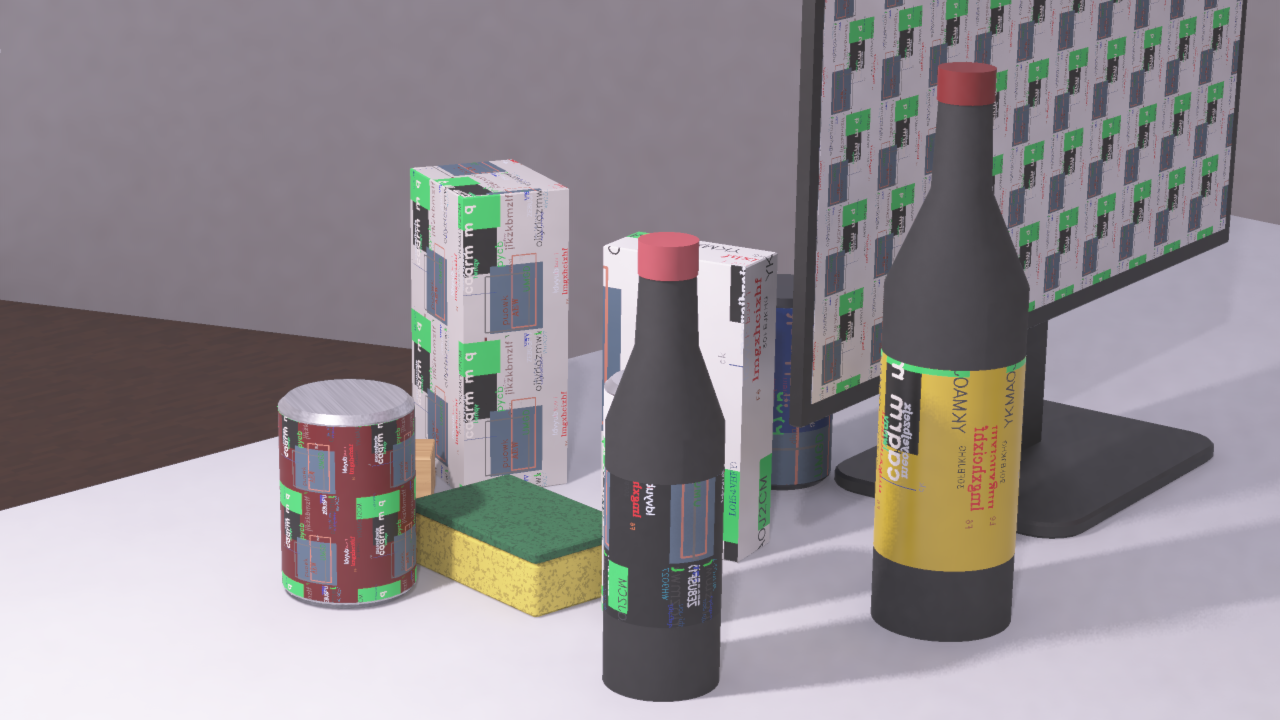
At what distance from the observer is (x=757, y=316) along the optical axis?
60.40 inches

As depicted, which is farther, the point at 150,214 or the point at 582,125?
the point at 150,214

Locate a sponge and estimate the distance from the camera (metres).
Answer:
[513, 543], 1.481 metres

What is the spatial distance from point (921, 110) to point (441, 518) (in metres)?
0.35

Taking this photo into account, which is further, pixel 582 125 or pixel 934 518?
pixel 582 125

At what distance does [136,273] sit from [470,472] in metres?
3.42

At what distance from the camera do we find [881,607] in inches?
57.91

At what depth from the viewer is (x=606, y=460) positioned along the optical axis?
4.462ft

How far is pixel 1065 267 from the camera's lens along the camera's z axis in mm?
1711

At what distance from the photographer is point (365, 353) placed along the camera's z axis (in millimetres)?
4790

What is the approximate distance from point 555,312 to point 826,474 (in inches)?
7.79

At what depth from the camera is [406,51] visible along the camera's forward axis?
15.330 ft

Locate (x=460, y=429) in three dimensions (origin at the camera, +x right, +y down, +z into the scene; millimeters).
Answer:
(-108, 42, 1652)

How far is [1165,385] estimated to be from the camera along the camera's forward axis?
190.6 centimetres

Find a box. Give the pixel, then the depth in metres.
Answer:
(490,320), 1.636 metres

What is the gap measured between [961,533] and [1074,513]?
20.5 centimetres

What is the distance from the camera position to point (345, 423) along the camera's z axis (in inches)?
57.21

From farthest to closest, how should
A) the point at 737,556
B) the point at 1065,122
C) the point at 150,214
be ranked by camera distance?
the point at 150,214, the point at 1065,122, the point at 737,556

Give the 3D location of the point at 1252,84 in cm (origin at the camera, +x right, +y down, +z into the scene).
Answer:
(93.7, -42.1, 419.8)
